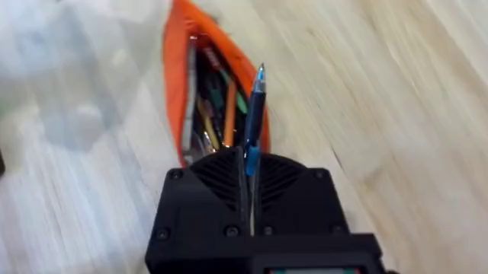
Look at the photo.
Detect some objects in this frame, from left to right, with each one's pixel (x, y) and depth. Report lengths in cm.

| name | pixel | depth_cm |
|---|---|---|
| orange pencil case | [195, 50] | 29.2 |
| yellow pencil | [207, 121] | 33.3 |
| orange pen | [230, 109] | 31.8 |
| green marker | [241, 102] | 32.6 |

